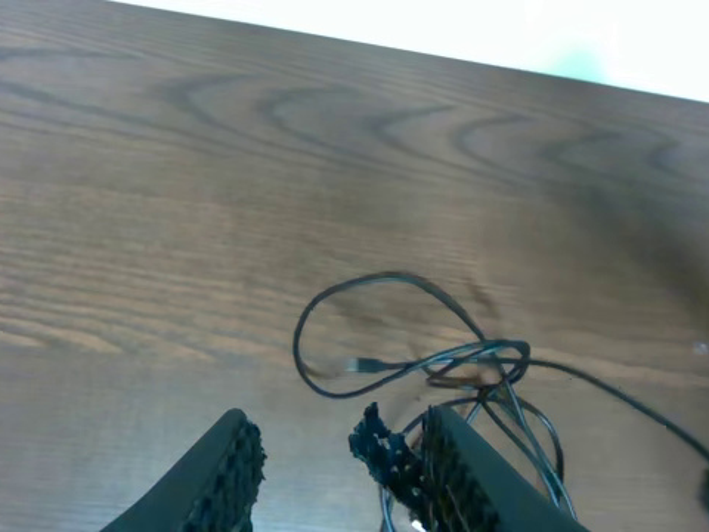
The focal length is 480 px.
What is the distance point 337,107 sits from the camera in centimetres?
49.5

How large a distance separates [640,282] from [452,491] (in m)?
0.518

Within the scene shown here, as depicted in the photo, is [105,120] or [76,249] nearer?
[76,249]

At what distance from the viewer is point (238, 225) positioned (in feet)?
1.440

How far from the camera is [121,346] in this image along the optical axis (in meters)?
0.390

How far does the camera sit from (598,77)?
569 mm

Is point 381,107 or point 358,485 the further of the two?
point 381,107

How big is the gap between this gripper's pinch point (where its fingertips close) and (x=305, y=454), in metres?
0.326

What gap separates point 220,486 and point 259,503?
349 mm

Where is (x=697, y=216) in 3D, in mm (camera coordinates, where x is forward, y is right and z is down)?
(547, 386, -56)

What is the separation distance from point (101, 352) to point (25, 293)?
0.265 feet

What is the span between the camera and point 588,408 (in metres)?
0.456

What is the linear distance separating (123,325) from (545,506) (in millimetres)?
399

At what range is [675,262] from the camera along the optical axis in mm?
524

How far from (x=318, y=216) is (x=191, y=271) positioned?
0.127 meters

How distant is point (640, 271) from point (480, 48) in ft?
0.967

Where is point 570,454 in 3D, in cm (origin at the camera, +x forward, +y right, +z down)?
(44.0, 19.7, 17.2)

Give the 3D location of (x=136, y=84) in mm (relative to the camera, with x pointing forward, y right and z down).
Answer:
(458, -213, -176)

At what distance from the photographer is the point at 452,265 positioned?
47.0 cm

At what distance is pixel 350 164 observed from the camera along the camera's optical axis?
0.479 metres

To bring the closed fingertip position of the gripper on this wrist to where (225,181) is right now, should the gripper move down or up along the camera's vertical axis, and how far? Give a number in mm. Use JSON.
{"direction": "up", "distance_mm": 114}

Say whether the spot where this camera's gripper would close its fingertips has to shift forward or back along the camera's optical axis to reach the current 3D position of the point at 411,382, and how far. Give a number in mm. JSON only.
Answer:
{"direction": "forward", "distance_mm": 335}

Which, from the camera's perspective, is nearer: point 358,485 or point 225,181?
point 358,485

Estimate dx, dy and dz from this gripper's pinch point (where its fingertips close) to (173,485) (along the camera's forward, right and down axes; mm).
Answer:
(-32, -20, -5)

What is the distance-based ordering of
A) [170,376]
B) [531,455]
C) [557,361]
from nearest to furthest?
[170,376] → [531,455] → [557,361]

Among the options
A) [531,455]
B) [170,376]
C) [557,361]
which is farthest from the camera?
[557,361]

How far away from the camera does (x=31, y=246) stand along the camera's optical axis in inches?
15.64
